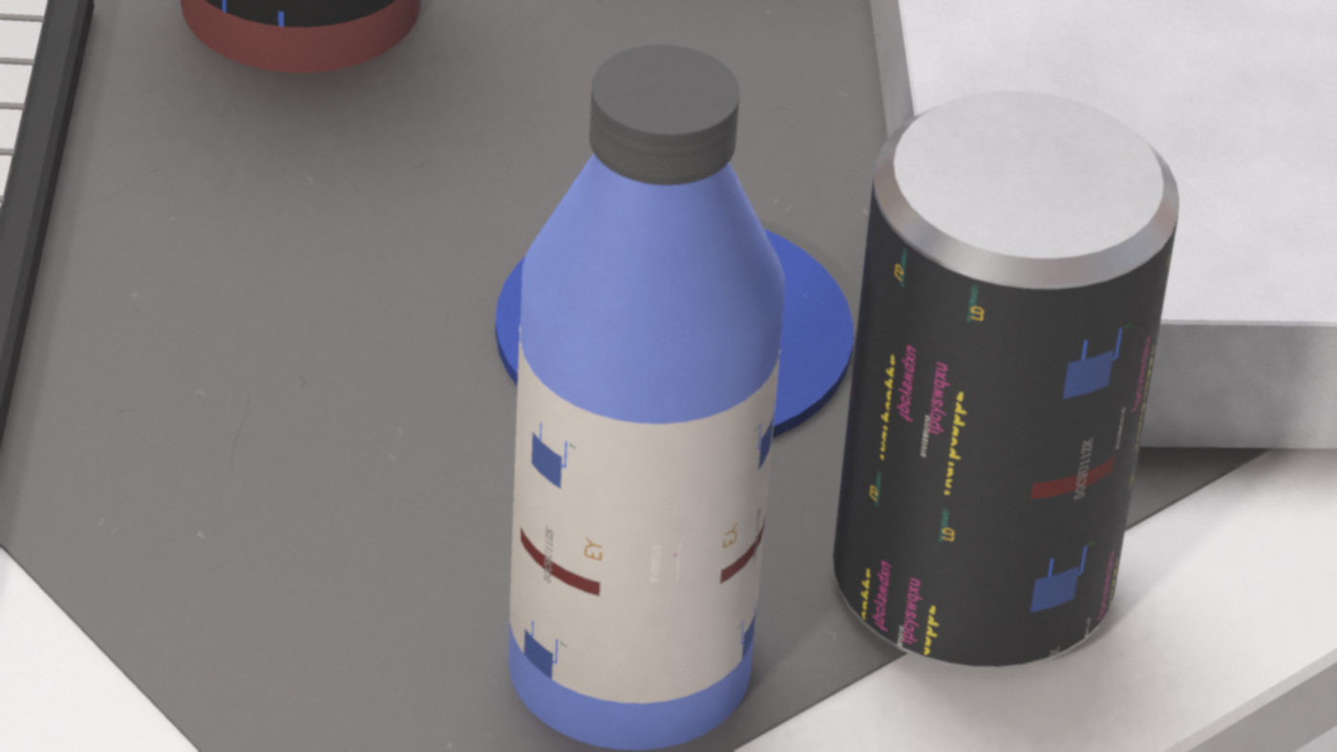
Seen from the camera, of the bottle at column 645, row 417 and pixel column 1250, row 305 the further one is pixel column 1250, row 305.
Seen from the camera, of pixel column 848, row 346 and pixel column 584, row 459 the further one is pixel column 848, row 346.
Relative to the camera, the can at column 1001, row 376 sits at a depth of 0.879 m.
The distance between the lens and pixel column 56, row 526 is 0.963 m.
The range from the camera to pixel column 1218, row 447 is 1.003 m.
